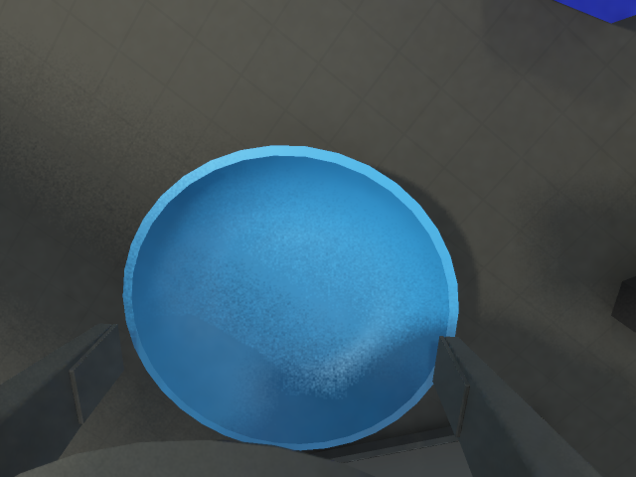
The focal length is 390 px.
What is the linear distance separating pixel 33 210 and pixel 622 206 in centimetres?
22.4

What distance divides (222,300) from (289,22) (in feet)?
0.343

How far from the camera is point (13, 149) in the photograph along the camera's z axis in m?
0.147

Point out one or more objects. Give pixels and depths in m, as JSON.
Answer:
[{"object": "bowl", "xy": [289, 297], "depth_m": 0.155}]

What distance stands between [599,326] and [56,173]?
222mm

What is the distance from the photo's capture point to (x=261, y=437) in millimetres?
149

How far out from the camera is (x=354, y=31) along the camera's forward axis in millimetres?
130

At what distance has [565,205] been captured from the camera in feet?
0.474

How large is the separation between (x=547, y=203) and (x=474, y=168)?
31mm

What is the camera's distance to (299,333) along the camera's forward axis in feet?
0.525

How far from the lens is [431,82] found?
0.134 metres

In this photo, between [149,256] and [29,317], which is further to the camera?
[29,317]

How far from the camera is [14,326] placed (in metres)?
0.169

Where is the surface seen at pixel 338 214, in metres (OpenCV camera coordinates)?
(0.007, -0.009, 0.142)

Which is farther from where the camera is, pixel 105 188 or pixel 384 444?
pixel 384 444

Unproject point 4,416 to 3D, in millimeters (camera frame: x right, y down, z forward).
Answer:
(-65, 37, 80)

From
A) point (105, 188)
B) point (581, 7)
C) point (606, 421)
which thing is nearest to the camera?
point (581, 7)

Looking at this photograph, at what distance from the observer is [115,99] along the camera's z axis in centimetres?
14.0
